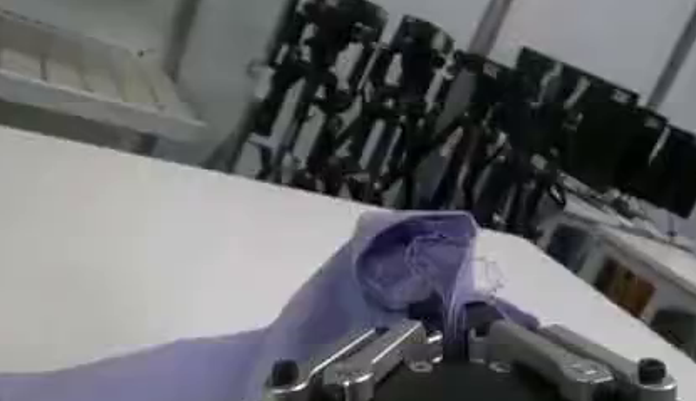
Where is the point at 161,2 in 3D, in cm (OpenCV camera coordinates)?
(-39.3, -42.4, 122.0)

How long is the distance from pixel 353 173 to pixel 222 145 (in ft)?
1.495

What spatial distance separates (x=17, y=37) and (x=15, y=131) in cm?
61.5

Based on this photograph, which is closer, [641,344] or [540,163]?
[641,344]

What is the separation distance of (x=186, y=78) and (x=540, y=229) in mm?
1110

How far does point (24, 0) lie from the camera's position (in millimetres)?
1118

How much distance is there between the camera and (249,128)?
932mm

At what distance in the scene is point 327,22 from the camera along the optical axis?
1183 millimetres

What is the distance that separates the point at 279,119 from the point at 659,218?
6.109 ft

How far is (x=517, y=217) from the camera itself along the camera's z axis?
1590 millimetres

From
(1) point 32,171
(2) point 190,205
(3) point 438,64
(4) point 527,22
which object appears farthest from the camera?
(4) point 527,22

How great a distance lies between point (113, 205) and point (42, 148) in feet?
0.340

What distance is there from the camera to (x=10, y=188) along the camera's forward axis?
0.435 meters

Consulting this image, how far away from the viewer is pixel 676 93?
2675mm

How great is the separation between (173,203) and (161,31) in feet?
2.788

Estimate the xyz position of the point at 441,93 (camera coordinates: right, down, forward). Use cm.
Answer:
(28.8, -32.7, 165.4)

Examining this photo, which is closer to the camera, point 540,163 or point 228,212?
point 228,212

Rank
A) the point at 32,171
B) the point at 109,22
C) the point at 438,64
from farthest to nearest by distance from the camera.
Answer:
the point at 438,64, the point at 109,22, the point at 32,171

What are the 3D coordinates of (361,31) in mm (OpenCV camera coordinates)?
(30, -354, 1147)

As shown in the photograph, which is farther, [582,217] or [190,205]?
[582,217]

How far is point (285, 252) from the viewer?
519 millimetres

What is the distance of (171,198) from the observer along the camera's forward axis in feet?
1.739

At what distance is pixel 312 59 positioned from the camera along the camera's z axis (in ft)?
4.006
